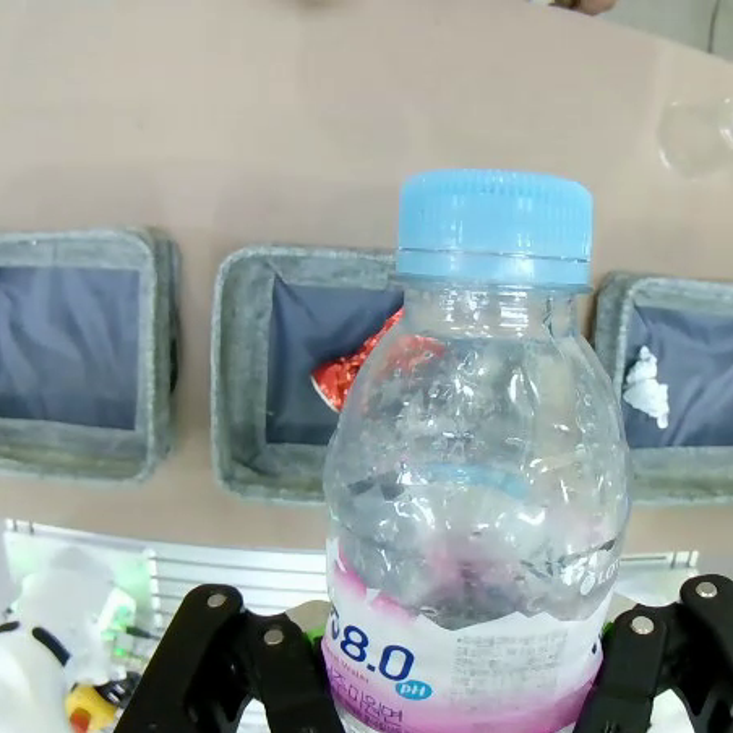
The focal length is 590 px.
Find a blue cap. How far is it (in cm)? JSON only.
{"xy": [474, 226], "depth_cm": 8.7}
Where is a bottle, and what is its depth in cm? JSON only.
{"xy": [477, 462], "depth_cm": 8.8}
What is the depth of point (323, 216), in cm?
53.0
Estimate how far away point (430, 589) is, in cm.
8.6
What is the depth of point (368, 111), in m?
0.512
